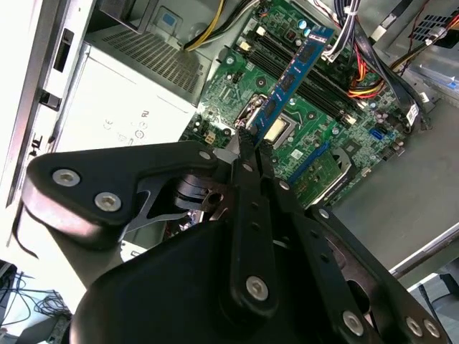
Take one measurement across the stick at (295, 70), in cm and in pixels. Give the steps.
Physical size ~ 6.2 cm
Edge pixels: (256, 129), (325, 27)
Size in the image = sqrt((325 - 256)**2 + (129 - 27)**2) = 123 px
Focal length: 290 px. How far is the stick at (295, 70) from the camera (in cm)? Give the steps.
Depth = focal length * physical size / size in the image = 290 * 6.2 / 123 = 14.6 cm
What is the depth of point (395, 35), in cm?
30.4
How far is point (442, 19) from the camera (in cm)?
25.4
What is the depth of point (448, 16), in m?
0.251
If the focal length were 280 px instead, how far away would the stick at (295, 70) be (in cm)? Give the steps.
Depth = focal length * physical size / size in the image = 280 * 6.2 / 123 = 14.1 cm
